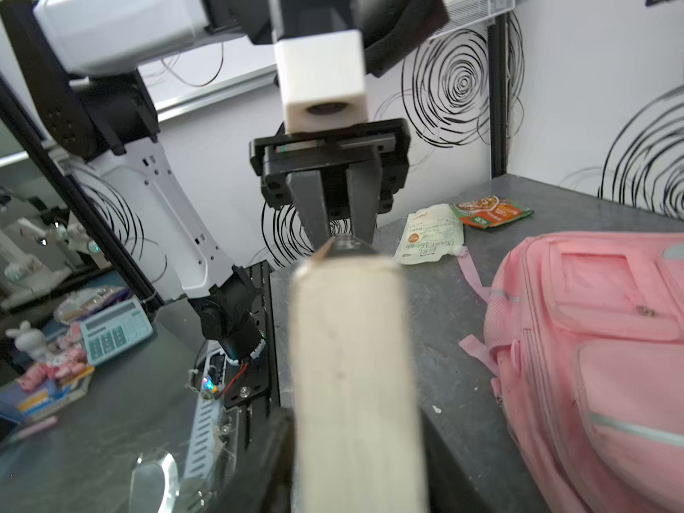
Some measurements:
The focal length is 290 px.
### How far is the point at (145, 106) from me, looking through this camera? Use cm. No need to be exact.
33 centimeters or so.

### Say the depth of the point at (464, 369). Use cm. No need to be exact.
Around 37 centimeters.

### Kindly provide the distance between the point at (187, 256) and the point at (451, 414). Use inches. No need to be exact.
~15 inches

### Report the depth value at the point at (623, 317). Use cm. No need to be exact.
It's about 30 centimeters away.

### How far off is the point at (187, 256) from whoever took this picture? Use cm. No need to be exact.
Close to 39 centimeters.

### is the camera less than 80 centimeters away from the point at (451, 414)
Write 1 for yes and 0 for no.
1

